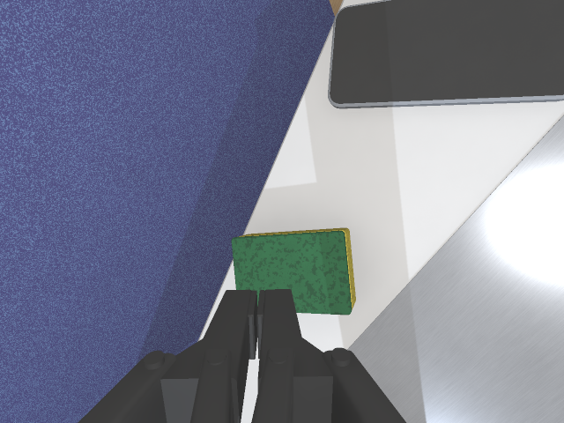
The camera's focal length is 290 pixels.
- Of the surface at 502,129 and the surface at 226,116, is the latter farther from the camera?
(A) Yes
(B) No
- (A)
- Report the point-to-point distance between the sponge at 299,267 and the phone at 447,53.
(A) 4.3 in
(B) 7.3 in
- (B)
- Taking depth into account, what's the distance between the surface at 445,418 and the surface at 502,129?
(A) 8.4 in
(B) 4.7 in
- (A)
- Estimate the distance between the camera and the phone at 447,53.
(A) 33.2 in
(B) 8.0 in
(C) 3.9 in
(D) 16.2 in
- (B)
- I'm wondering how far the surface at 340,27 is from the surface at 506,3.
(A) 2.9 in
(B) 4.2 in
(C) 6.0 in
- (B)
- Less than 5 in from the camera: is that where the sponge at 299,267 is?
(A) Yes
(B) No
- (B)
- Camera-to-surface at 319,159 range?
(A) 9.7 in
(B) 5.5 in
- (A)
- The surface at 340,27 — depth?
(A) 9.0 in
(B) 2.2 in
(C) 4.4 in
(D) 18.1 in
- (A)
